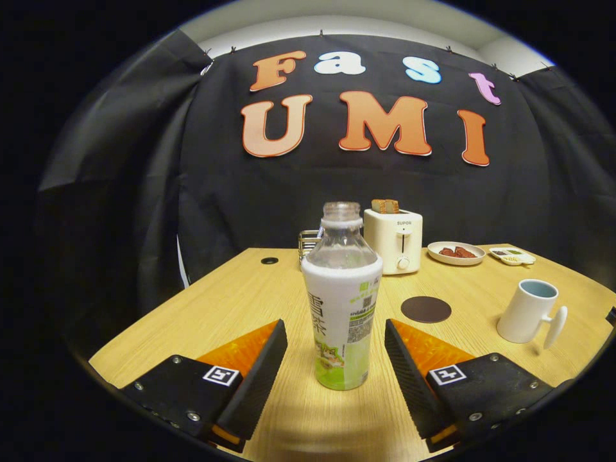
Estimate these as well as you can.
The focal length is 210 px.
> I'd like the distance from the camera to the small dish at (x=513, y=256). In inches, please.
Approx. 16.4 inches.
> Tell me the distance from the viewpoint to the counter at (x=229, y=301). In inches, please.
Approx. 14.7 inches.
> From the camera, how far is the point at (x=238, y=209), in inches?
Approx. 31.2 inches.
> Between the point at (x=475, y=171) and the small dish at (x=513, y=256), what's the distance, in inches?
Approx. 17.4 inches.
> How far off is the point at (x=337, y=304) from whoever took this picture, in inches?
Approx. 5.1 inches.
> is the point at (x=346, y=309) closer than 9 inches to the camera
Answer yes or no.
Yes.
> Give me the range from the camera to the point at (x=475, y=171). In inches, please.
Approx. 24.9 inches.
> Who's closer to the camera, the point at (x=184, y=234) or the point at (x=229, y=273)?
The point at (x=229, y=273).
